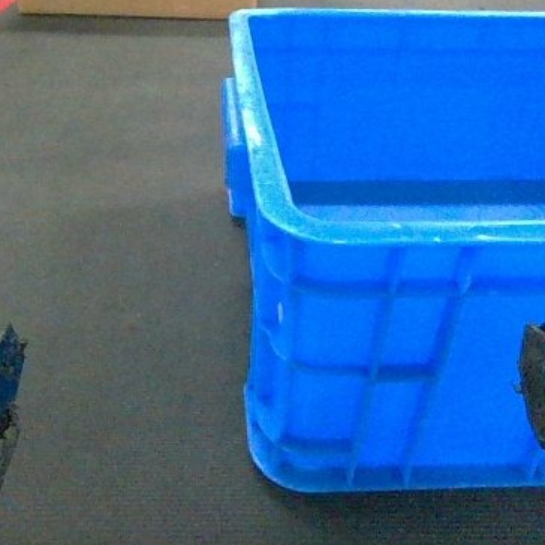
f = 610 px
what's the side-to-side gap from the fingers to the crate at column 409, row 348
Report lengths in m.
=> Right: 0.068 m
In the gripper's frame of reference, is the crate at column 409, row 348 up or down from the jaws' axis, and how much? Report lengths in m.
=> Down: 0.108 m
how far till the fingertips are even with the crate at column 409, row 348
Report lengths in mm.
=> Around 116 mm
